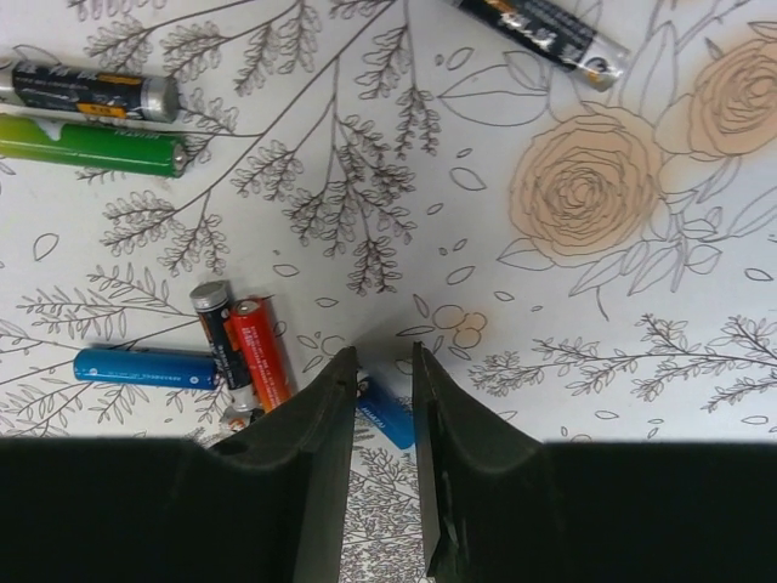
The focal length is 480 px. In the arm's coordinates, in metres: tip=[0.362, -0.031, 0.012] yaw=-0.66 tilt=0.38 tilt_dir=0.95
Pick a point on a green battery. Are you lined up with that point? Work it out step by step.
Green battery: at (30, 139)
Spot straight below the gripper: (384, 354)
Offset right in the picture ≈ -0.082 m
Offset up in the picture ≈ 0.068 m
Picture right, in the arm's axes = (cos(yaw), sin(yaw)) = (cos(-0.66), sin(-0.66)) = (0.790, -0.613)
Picture up, in the arm's axes = (-sin(yaw), cos(yaw)) = (0.613, 0.790)
Move = offset right × picture right + offset up × picture up = -0.082 × (0.790, -0.613) + 0.068 × (0.613, 0.790) = (-0.023, 0.104) m
Target = tip + move = (0.362, -0.031) + (-0.023, 0.104) = (0.339, 0.073) m
Distance to move = √((-0.023)² + 0.104²) = 0.107 m
Lined up (within 0.02 m)? 0.107 ≥ 0.02, so no
